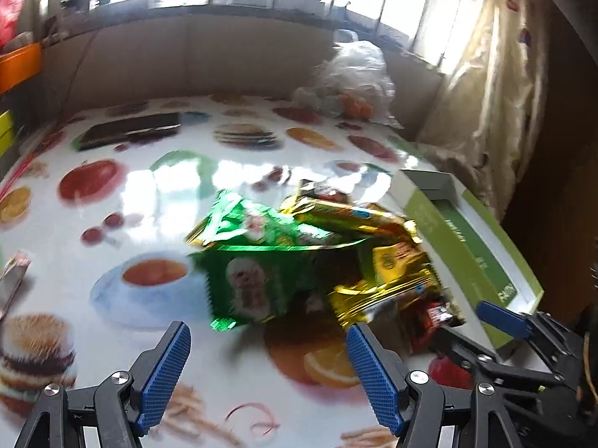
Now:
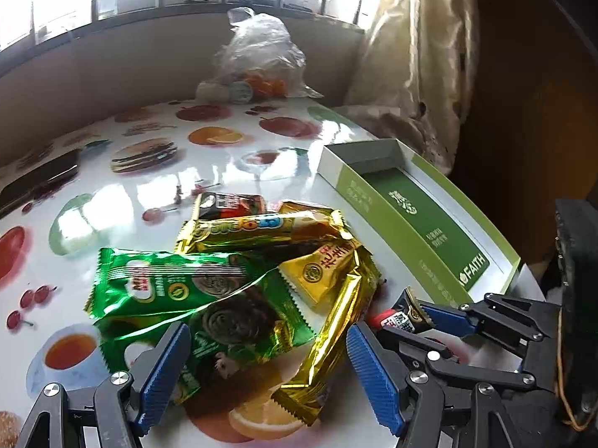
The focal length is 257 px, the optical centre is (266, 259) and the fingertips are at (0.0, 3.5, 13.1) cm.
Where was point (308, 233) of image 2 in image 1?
[390, 230]
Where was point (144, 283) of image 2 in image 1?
[258, 227]
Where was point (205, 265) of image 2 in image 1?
[307, 230]
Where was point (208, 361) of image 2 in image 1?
[303, 294]
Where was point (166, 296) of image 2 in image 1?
[274, 243]
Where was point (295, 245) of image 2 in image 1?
[376, 237]
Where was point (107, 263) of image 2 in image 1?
[223, 204]
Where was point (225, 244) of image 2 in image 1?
[323, 221]
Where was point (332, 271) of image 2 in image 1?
[402, 264]
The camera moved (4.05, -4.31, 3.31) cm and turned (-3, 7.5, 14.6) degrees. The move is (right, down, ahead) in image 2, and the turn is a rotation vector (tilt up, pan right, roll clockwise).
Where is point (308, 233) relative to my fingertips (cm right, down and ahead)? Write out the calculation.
Same point in image 1: (390, 230)
Lens distortion: too large to triangulate
Depth by eye ~ 19.6 cm
Right of the camera = (x - centre x) * depth / focal length = (308 - 266) * 19.6 / 257 = 3.2 cm
Down from the camera = (y - centre y) * depth / focal length = (233 - 259) * 19.6 / 257 = -2.0 cm
From the fingertips = (right, down, depth) - fingertips = (3.2, -2.0, 19.6) - (0.0, 3.5, 13.1) = (3.2, -5.5, 6.5) cm
Between the fingers? no
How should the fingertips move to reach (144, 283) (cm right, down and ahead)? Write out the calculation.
Same point in image 1: (258, 227)
Lens distortion: too large to triangulate
Depth by eye ~ 15.2 cm
Right of the camera ~ -7.8 cm
Down from the camera ~ 1.5 cm
From the fingertips = (right, down, depth) - fingertips = (-7.8, 1.5, 15.2) - (0.0, 3.5, 13.1) = (-7.8, -2.0, 2.1) cm
Between the fingers? no
